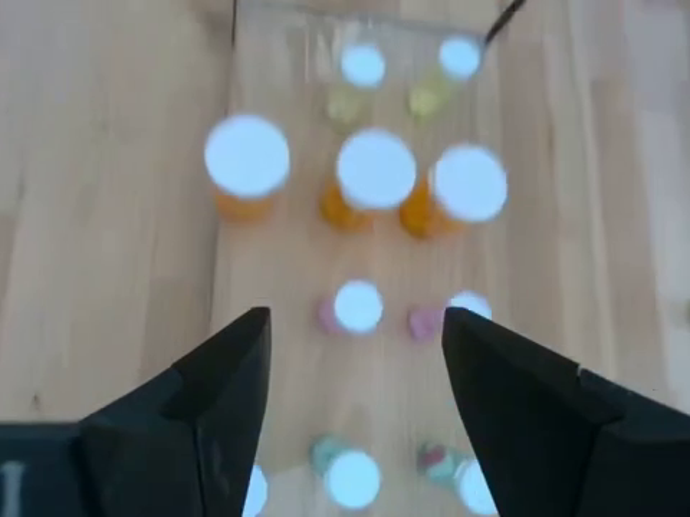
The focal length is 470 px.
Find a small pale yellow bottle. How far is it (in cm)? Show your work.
Location: (443, 81)
Endpoints: (417, 119), (471, 39)
Apparent span = sqrt((471 - 417)**2 + (119 - 39)**2) = 97 px
Physical span ~ 6.6 cm
Depth = focal length * physical span / apparent span = 470 * 6.6 / 97 = 32.0 cm
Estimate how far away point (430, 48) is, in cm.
36.2
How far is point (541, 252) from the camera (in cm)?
39.0
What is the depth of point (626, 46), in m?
0.453
